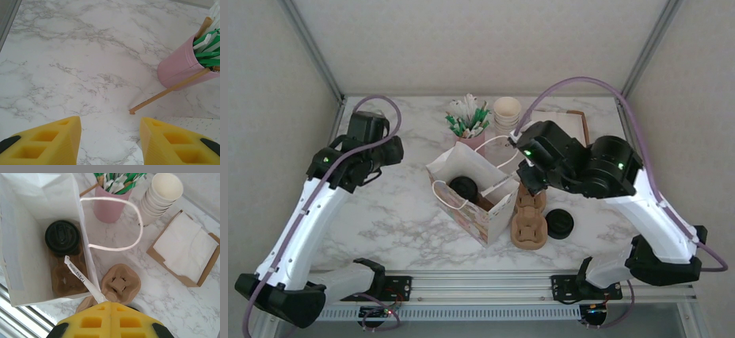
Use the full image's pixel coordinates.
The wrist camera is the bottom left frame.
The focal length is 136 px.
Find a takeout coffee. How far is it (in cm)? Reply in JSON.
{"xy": [63, 237], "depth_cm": 33.9}
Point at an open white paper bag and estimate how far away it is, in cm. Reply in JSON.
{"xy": [20, 224], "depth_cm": 25.9}
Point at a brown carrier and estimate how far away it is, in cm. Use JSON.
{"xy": [67, 277], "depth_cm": 43.8}
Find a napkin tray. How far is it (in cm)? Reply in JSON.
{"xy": [206, 272], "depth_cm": 47.5}
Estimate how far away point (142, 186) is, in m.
0.576
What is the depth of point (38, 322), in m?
0.400
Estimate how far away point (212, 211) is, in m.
0.602
